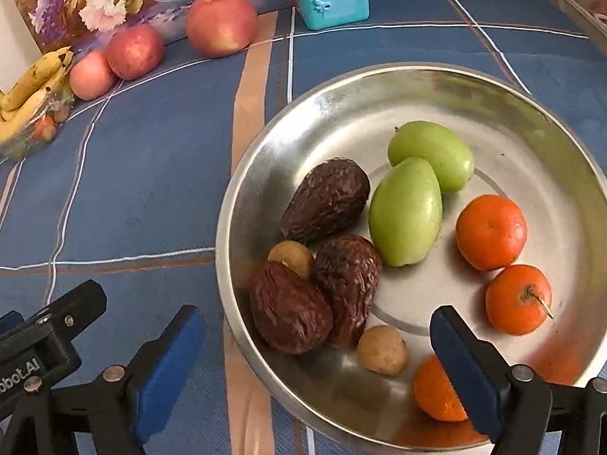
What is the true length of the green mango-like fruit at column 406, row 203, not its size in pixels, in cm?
5.1 centimetres

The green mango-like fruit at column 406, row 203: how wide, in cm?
3.5 centimetres

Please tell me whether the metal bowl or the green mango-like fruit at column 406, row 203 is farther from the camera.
the metal bowl

